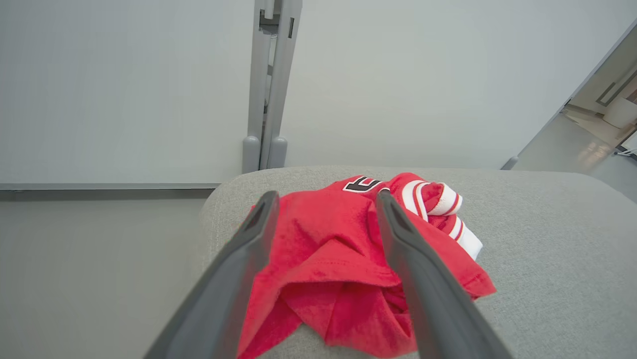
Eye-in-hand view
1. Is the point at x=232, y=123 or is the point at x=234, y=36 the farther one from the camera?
The more distant is the point at x=232, y=123.
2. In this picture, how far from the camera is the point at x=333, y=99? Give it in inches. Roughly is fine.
I'd estimate 23 inches.
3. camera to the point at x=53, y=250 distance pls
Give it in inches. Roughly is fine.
The point at x=53, y=250 sits about 20 inches away.
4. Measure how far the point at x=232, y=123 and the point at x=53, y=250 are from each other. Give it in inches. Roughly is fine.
Just about 19 inches.
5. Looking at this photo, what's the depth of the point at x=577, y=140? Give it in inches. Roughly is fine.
It's about 93 inches away.
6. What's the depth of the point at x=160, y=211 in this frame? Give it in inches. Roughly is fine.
The camera is 25 inches from the point at x=160, y=211.
